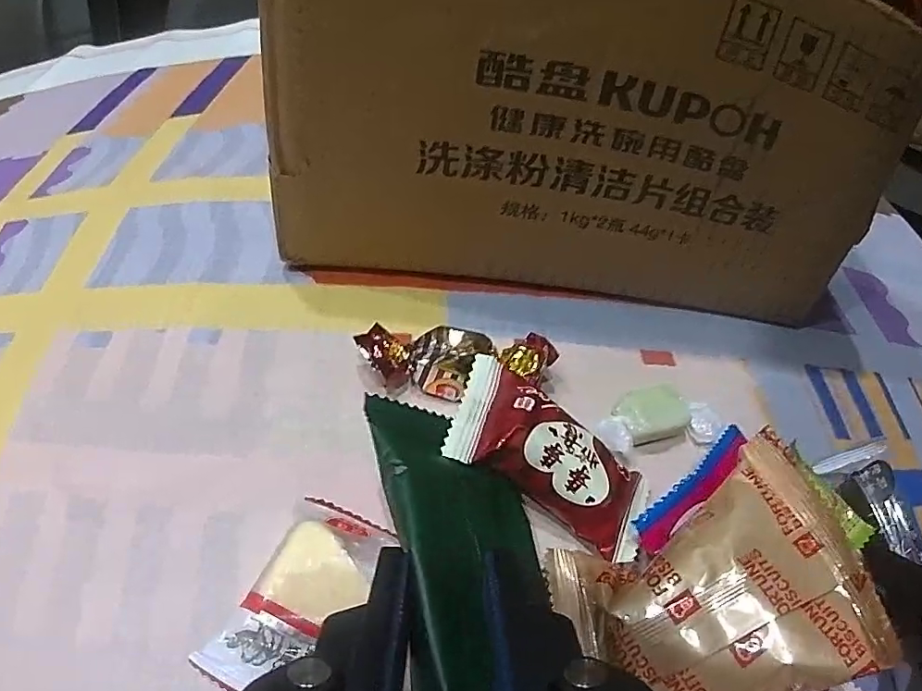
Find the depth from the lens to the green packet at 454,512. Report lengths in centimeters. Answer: It's 12.8 centimeters away.
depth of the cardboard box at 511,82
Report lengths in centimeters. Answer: Its depth is about 14.6 centimeters.
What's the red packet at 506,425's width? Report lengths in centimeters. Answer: About 2.4 centimeters, judging by the image.
